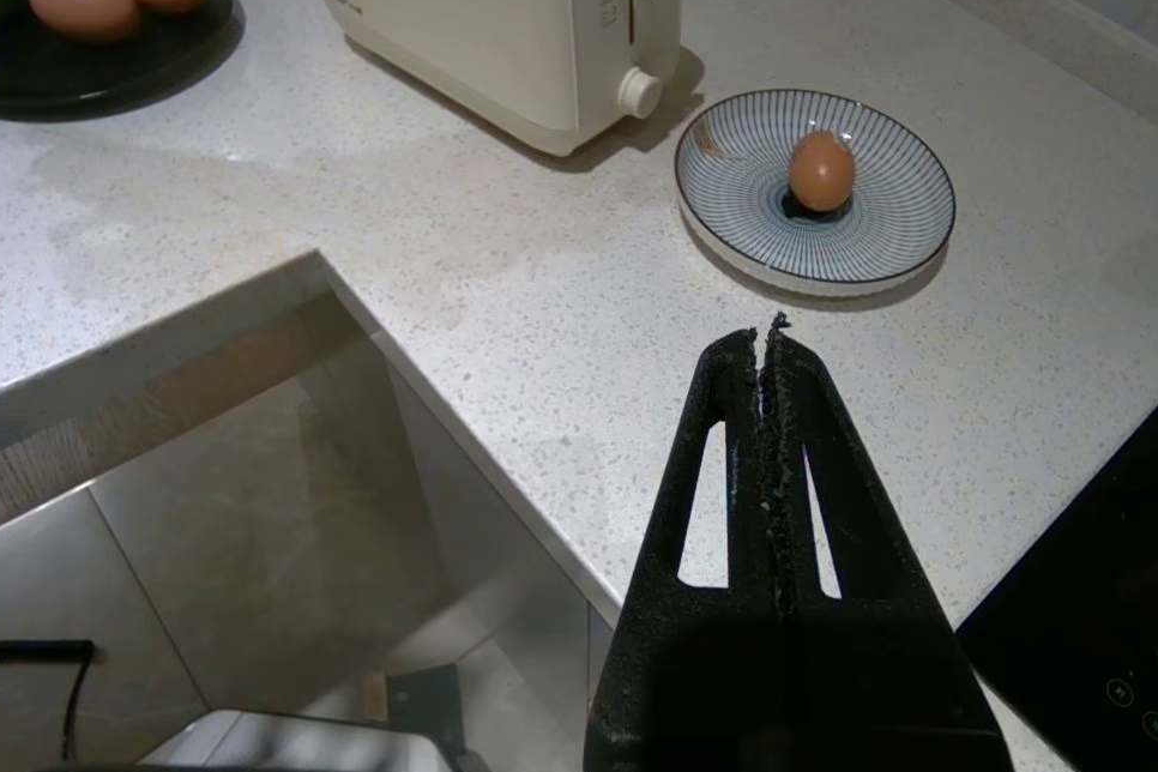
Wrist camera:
Which side of centre would the black dish at (0, 68) appear on in a copy of this photo wrongly mirrored left-to-right twice, right or left?
left
Suppose a fan blew on the black dish at (0, 68) from the side that faces away from the centre of the picture. Which way would it get pushed, right or left?
right
